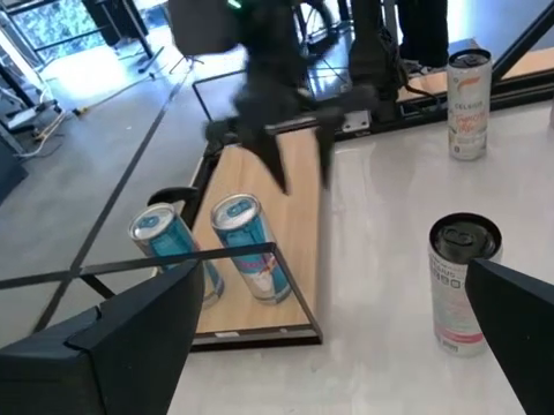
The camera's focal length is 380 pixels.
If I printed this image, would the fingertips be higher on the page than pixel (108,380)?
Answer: Yes.
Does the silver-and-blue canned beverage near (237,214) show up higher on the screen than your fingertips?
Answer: Yes.
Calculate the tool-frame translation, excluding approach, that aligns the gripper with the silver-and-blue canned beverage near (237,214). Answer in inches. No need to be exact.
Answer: Left: 3 inches / down: 3 inches.
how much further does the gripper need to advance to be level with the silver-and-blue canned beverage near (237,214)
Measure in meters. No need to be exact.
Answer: 0.25 meters.
